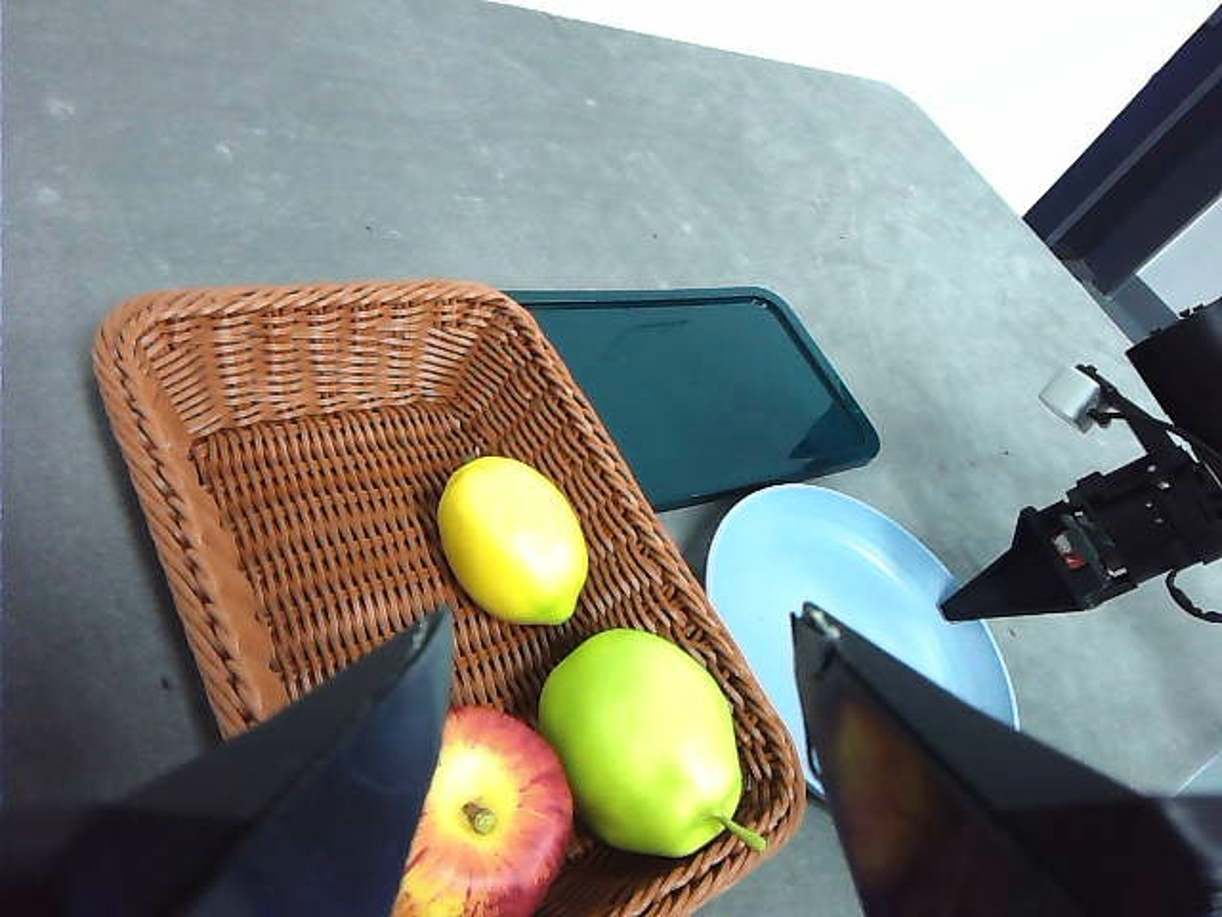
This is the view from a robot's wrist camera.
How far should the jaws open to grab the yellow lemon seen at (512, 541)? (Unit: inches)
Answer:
2.3 inches
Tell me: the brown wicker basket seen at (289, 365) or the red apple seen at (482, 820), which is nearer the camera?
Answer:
the red apple
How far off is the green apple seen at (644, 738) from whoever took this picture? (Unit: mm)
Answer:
303 millimeters
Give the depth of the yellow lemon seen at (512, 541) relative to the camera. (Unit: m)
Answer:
0.349 meters
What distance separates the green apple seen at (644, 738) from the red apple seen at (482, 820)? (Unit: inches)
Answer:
2.5 inches
